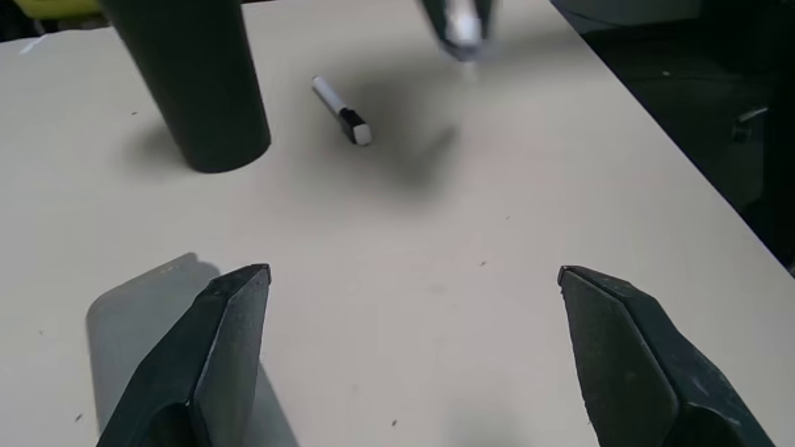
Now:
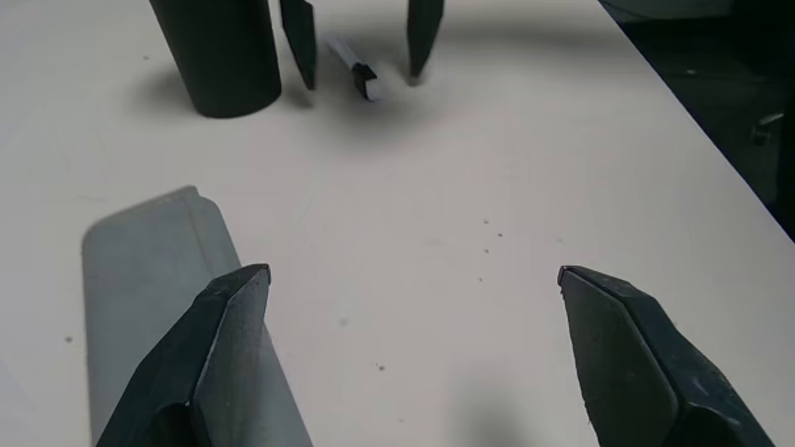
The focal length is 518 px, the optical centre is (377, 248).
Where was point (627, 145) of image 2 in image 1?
[613, 174]
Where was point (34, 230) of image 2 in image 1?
[35, 301]
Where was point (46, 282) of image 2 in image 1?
[51, 355]
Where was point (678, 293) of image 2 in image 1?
hidden
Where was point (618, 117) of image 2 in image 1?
[602, 146]
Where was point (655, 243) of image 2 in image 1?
[649, 275]
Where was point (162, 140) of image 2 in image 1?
[156, 197]
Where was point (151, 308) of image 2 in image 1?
hidden
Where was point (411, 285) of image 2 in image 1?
[415, 335]
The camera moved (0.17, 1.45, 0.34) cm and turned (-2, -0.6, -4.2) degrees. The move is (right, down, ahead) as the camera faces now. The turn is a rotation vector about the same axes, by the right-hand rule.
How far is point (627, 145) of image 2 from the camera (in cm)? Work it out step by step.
Same point in image 1: (613, 174)
Lens distortion: small
Corrected for the turn = (613, 174) rotated by (2, 0.6, 4.2) degrees = (626, 173)
Parallax in y = 173 − 145 = 28 px
Pixels from centre = 173 − 248 = -75 px
Depth = (focal length × move down − pixels from centre × move ahead) ÷ parallax = (518 × 1.45 − (-75) × 0.34) ÷ 28 = (751.1 − (-25.5)) ÷ 28 = 776.6 ÷ 28 = 27.7 cm
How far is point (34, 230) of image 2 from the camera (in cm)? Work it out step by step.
Same point in image 1: (35, 301)
Lens distortion: small
Corrected for the turn = (35, 301) rotated by (2, 0.6, 4.2) degrees = (41, 258)
Parallax in y = 258 − 230 = 28 px
Pixels from centre = 258 − 248 = 10 px
Depth = (focal length × move down − pixels from centre × move ahead) ÷ parallax = (518 × 1.45 − 10 × 0.34) ÷ 28 = (751.1 − 3.4) ÷ 28 = 747.7 ÷ 28 = 26.7 cm
